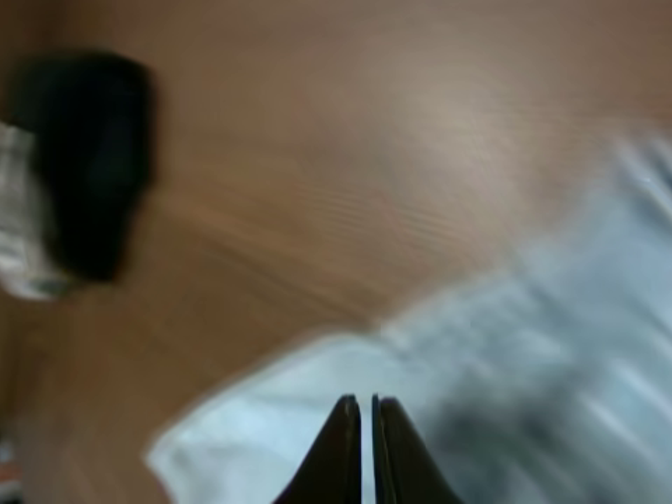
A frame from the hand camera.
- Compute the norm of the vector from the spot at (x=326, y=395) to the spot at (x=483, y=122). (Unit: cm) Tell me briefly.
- ~11.6 cm
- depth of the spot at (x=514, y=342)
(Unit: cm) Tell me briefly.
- I'd estimate 12.2 cm.
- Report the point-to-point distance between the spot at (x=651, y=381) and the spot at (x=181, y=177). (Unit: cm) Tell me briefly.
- Just about 26.3 cm.
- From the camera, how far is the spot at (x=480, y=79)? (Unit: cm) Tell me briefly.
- Looks like 13.4 cm.
